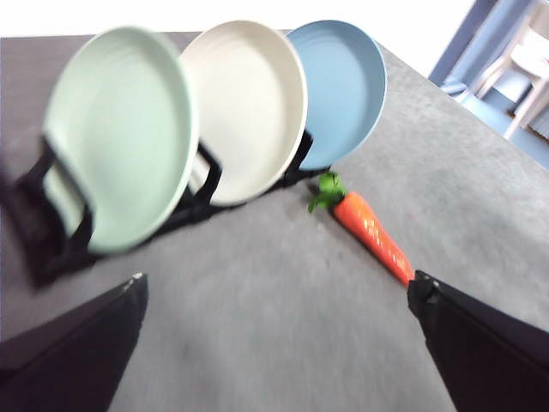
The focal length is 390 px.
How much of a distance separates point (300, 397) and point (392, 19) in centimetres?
111.1

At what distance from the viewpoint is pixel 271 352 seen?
14.58 inches

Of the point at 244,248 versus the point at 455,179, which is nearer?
the point at 244,248

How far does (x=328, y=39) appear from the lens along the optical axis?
20.94 inches

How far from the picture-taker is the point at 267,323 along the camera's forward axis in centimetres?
38.9

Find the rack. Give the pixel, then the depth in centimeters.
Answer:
(51,250), 35.2 centimeters

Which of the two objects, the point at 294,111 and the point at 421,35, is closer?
the point at 294,111

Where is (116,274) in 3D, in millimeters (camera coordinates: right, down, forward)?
(-159, 66, 378)

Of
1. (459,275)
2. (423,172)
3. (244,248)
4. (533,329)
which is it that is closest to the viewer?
(533,329)

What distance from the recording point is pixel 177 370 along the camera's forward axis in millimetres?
335

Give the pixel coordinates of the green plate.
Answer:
[120, 137]

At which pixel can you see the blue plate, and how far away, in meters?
(343, 85), 0.527 meters

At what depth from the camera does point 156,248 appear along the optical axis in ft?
1.349

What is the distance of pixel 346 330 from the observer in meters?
0.410

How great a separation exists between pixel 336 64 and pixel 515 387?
0.504 m

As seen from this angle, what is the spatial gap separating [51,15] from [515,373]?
724 millimetres

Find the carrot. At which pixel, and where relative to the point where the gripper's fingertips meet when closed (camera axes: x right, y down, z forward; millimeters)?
(371, 234), offset (114, 8, 355)

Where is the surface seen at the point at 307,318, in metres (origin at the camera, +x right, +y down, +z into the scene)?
(0.028, 0.116, 0.407)

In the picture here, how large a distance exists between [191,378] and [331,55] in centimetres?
43.1

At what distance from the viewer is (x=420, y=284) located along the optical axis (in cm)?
12.7

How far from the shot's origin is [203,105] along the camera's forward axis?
470 mm
